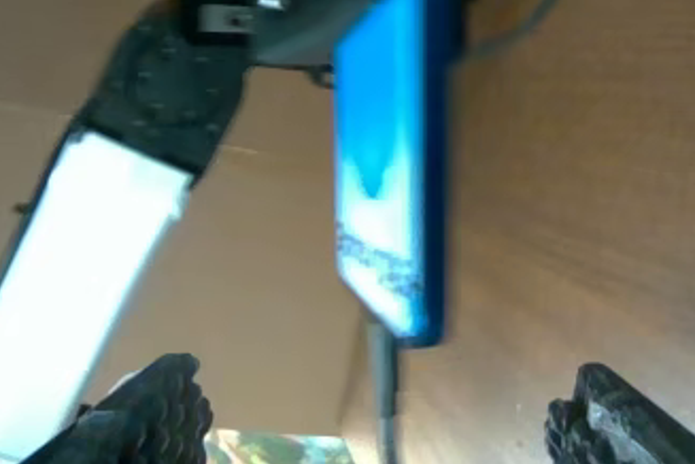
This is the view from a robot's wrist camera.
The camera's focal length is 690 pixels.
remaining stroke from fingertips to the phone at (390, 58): 6.6 centimeters
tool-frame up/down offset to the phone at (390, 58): 2.7 centimeters up
